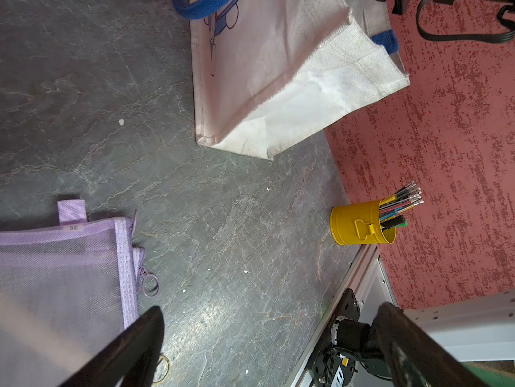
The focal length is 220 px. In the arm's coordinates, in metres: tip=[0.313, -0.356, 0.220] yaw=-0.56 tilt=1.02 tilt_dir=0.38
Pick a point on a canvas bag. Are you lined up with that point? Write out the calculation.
Canvas bag: pixel (289, 65)
Going straight down, the gripper lands at: (141, 283)
Offset right in the picture ~ 0.052 m
Offset up in the picture ~ 0.187 m
Picture right, in the arm's axes = (cos(yaw), sin(yaw)) = (cos(-0.56), sin(-0.56)) = (0.847, -0.531)
Picture up, in the arm's axes = (-sin(yaw), cos(yaw)) = (0.531, 0.847)
Move = offset right * picture right + offset up * picture up = 0.052 * (0.847, -0.531) + 0.187 * (0.531, 0.847) = (0.143, 0.131) m
New position = tip + move = (0.313, -0.356) + (0.143, 0.131) = (0.456, -0.225) m
Length of the move = sqrt(0.143**2 + 0.131**2) = 0.194 m
Lined up (within 0.02 m)? 0.194 >= 0.02, so no
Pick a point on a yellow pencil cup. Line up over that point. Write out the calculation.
Yellow pencil cup: pixel (354, 219)
Going straight down, the gripper lands at: (141, 283)
Offset right in the picture ~ 0.386 m
Offset up in the picture ~ 0.104 m
Picture right, in the arm's axes = (cos(yaw), sin(yaw)) = (cos(-0.56), sin(-0.56)) = (0.847, -0.531)
Picture up, in the arm's axes = (-sin(yaw), cos(yaw)) = (0.531, 0.847)
Move = offset right * picture right + offset up * picture up = 0.386 * (0.847, -0.531) + 0.104 * (0.531, 0.847) = (0.382, -0.117) m
New position = tip + move = (0.313, -0.356) + (0.382, -0.117) = (0.695, -0.473) m
Length of the move = sqrt(0.382**2 + (-0.117)**2) = 0.400 m
Lined up already (within 0.02 m)? 0.400 >= 0.02, so no
